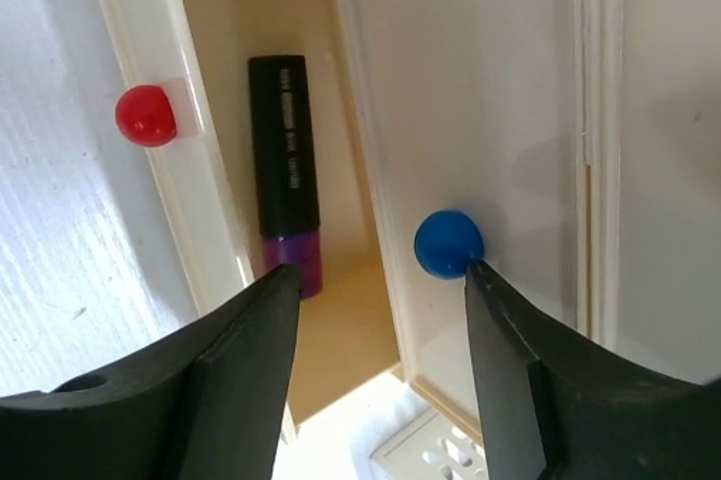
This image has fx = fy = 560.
Question: Someone behind the camera has a finger on the small red knob @ x=145, y=118. Should I tell them to slide it right or left to reach the blue knob @ x=447, y=239?
(1) left (2) right
Answer: (2) right

Question: With zero at the image's left edge, would a horizontal ruler reading at the small red knob @ x=145, y=118 exceed one at the blue knob @ x=447, y=239?
(1) yes (2) no
Answer: (2) no

